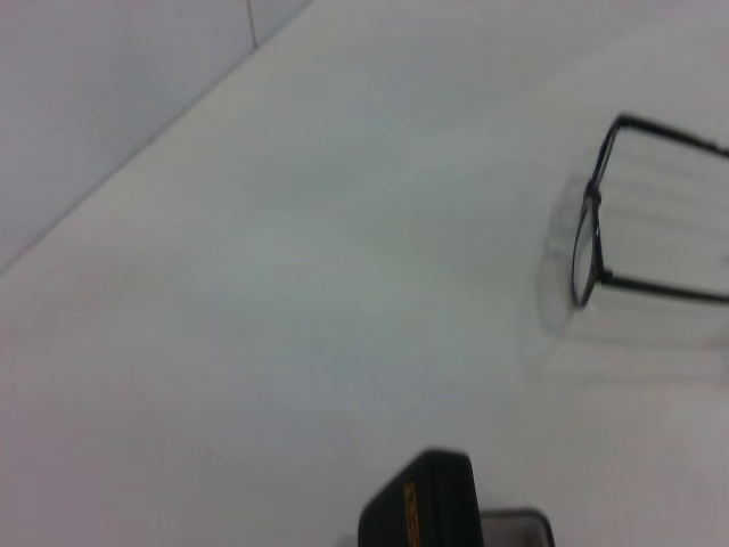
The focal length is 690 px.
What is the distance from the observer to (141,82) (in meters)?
0.474

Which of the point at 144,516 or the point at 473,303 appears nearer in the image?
the point at 144,516

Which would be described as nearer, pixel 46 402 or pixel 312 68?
pixel 46 402

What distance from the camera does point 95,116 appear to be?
0.446 m

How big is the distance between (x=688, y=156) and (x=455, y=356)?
241 millimetres

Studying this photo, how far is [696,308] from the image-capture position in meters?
0.389

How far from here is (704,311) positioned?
0.387 meters

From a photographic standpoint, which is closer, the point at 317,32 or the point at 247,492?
the point at 247,492

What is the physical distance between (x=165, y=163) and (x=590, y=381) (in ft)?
1.037

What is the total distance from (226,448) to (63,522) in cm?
7.7

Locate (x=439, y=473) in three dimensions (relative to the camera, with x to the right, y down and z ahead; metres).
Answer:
(0.028, 0.067, 0.236)

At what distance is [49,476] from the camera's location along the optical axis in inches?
13.06

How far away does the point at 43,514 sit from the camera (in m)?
0.319

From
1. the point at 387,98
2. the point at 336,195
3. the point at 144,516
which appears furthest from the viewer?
the point at 387,98

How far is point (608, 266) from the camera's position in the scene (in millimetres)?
413

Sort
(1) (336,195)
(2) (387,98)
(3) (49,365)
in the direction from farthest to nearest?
(2) (387,98) → (1) (336,195) → (3) (49,365)

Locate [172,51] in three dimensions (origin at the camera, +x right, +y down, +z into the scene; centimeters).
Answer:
(-13.0, -15.8, 49.1)

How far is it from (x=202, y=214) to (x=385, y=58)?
22.5 cm

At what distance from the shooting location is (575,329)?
38.1cm

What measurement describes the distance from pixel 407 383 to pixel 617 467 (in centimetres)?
10.7

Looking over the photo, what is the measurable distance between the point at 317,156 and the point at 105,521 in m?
0.276

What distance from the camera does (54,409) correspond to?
356 millimetres

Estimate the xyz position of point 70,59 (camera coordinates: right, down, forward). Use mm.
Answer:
(-169, -128, 412)
